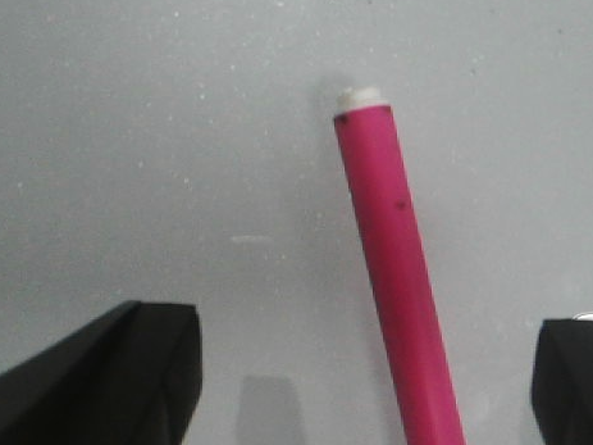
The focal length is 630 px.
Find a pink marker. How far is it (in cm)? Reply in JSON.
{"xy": [364, 123], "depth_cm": 16.3}
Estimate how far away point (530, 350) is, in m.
0.178
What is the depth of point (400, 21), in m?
0.174
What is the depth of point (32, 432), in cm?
7.4
